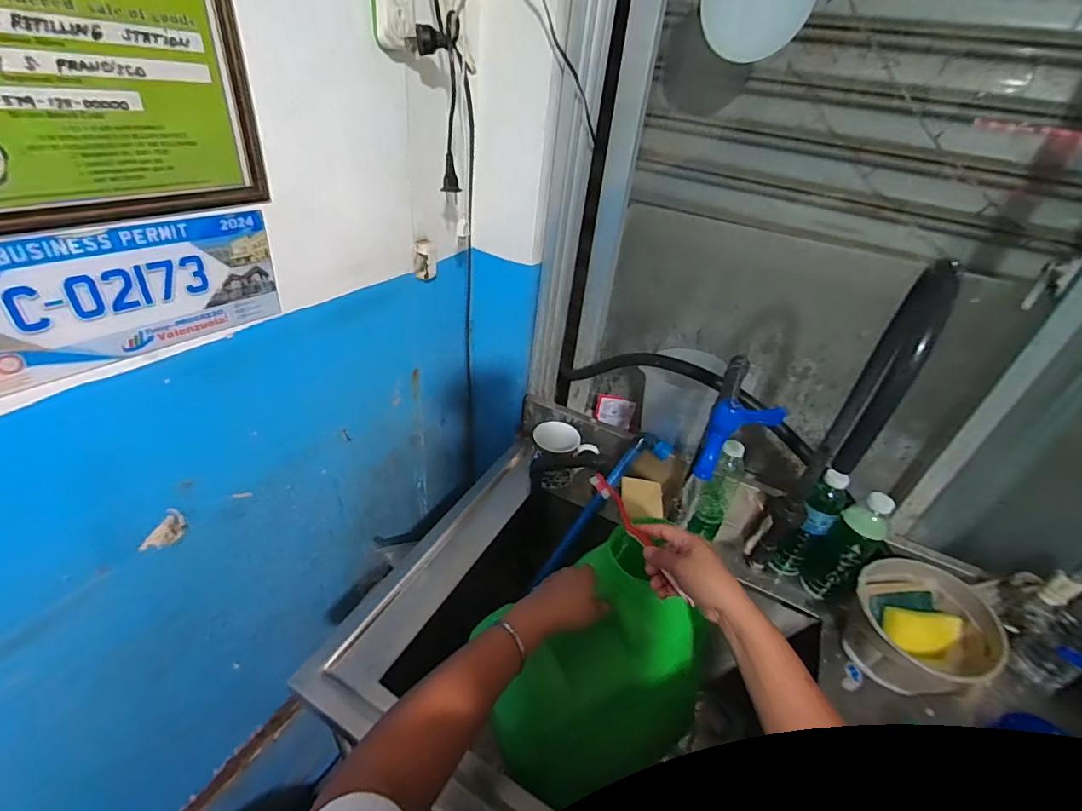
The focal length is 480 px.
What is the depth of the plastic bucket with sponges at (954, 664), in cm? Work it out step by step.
Endpoints: (839, 635), (1007, 635)
Real size ≈ 24.7 cm
Size in pixels = 1007 - 839 = 168 px
Depth = focal length · real size / size in pixels = 480 · 24.7 / 168 = 70.6 cm
